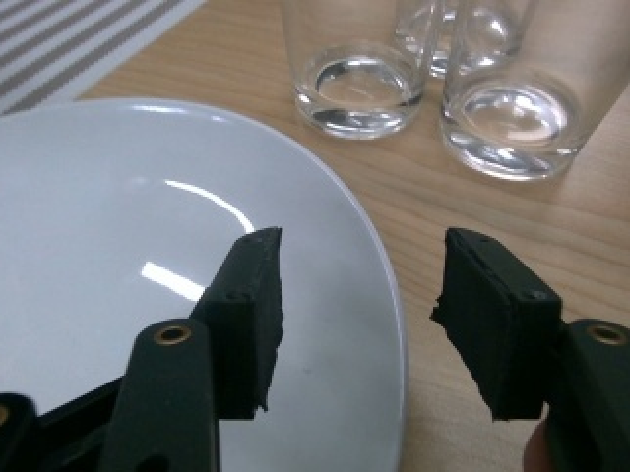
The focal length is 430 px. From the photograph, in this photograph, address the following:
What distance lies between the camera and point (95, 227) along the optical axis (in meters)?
0.166

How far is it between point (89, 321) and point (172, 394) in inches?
4.29

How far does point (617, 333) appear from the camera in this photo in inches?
2.55

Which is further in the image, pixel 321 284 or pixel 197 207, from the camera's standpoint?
pixel 197 207

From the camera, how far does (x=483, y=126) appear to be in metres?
0.170

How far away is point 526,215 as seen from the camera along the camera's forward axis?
0.170m

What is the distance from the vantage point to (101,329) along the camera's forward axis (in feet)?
0.476

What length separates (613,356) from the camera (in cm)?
5.9

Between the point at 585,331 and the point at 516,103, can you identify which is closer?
the point at 585,331

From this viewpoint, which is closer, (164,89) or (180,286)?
(180,286)

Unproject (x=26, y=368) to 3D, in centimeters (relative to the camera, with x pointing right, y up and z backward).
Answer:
(-9.1, -4.2, -13.8)

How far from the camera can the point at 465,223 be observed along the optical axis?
0.169 metres

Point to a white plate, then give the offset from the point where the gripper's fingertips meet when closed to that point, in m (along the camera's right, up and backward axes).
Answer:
[60, 244], offset (-0.108, 0.003, -0.050)

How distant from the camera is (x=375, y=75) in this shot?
6.76 inches

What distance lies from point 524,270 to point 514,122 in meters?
0.105

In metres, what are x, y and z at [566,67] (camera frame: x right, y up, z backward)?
(0.082, 0.055, -0.137)

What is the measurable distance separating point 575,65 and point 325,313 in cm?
11.4

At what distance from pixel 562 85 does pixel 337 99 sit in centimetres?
8.5
